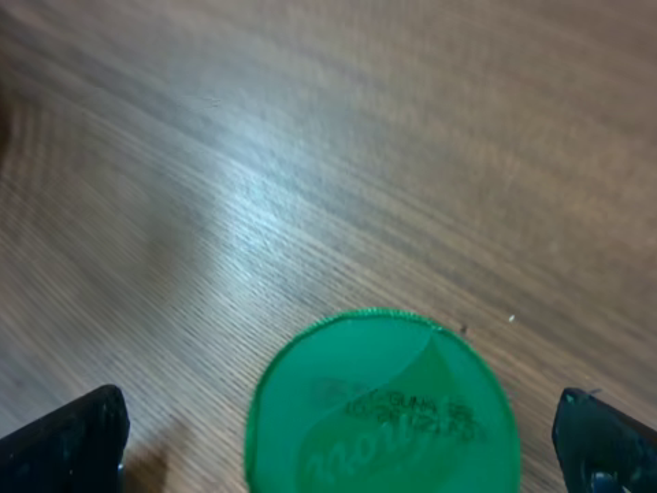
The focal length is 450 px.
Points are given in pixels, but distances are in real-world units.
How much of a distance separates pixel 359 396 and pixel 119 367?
149 mm

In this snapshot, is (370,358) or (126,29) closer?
(370,358)

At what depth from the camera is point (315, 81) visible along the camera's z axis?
233mm

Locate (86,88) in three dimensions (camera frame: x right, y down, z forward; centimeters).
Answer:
(-14.0, -9.2, 25.9)

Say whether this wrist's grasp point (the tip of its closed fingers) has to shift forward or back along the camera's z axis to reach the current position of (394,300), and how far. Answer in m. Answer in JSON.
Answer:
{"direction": "forward", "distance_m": 0.102}

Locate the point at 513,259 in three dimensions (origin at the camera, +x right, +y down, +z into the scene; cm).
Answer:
(8.1, 0.6, 19.1)

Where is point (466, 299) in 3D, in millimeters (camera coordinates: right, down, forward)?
(60, 23, 191)

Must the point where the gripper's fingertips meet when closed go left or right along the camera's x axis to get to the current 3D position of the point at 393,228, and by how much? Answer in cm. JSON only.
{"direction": "right", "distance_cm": 2.8}

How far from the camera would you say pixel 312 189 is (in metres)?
0.217

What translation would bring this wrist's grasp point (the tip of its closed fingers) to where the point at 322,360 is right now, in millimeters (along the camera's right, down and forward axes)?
(-4, -6, 16)

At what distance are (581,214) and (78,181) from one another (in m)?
0.253

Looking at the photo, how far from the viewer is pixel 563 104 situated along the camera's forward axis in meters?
0.205

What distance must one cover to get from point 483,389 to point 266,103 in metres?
0.185

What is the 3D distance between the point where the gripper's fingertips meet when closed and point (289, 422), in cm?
2.1

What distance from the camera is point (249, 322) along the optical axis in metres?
0.206

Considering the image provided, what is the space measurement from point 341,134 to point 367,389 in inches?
5.75

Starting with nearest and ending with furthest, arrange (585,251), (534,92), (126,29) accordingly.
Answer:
(585,251) < (534,92) < (126,29)

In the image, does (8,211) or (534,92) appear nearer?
(534,92)

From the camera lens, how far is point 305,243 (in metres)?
0.211

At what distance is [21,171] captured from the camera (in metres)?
0.252

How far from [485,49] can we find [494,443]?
19.2cm

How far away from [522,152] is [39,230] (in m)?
0.249

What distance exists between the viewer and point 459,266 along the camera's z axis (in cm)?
19.5

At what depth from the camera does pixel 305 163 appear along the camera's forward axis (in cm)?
22.2

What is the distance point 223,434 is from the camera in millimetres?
195

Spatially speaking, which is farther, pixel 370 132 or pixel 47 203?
pixel 47 203

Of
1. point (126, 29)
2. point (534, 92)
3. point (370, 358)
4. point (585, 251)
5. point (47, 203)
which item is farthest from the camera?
point (126, 29)
